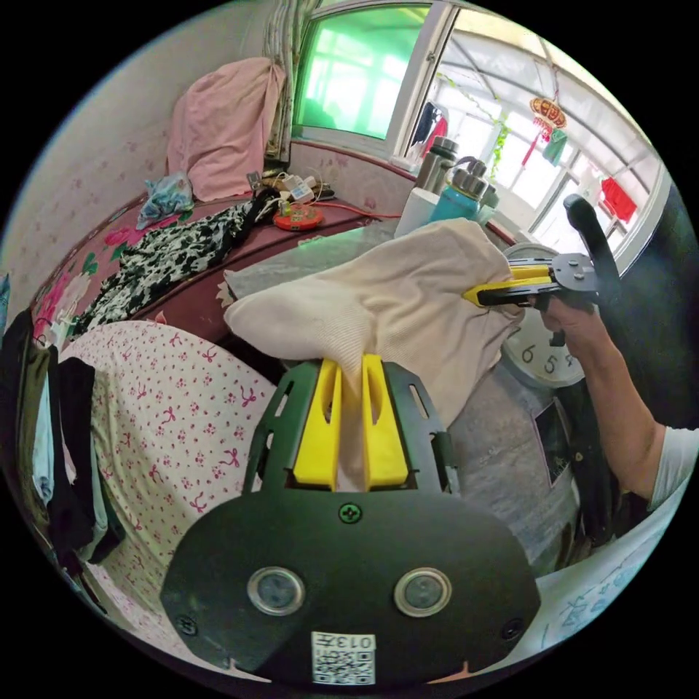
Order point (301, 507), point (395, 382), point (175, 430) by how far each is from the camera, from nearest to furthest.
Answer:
point (301, 507) → point (395, 382) → point (175, 430)

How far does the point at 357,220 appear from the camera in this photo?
1.920 ft

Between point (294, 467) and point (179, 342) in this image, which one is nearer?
point (294, 467)

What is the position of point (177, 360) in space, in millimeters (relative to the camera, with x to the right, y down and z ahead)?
(-211, 7, 193)

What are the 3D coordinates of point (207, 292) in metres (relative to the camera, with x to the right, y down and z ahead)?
(-0.279, -0.119, 0.326)

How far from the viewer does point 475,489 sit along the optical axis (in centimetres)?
16.3

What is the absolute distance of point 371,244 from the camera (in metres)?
0.333

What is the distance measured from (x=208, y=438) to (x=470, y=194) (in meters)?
0.396

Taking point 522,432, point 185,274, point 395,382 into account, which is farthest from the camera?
point 185,274

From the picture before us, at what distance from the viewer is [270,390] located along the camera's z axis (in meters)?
0.204

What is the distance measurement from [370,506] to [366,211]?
81.0 cm

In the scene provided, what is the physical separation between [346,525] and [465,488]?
19.0 cm

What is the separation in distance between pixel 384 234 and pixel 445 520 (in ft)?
1.390

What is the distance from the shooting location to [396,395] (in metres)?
0.089

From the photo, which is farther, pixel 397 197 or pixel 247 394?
pixel 397 197

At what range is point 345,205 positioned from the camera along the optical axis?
640mm

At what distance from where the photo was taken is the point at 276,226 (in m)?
0.507

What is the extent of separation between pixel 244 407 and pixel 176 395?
0.086 meters

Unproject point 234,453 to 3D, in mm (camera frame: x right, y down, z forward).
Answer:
(-115, 96, 165)

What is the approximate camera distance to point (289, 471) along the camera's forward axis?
0.061m

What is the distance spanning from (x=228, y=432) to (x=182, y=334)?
5.73 inches

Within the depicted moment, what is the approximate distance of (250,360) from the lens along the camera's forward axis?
25.9 cm

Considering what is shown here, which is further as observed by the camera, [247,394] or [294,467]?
[247,394]
